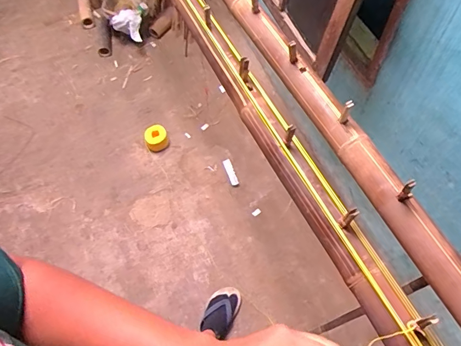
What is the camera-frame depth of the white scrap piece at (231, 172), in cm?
180.0
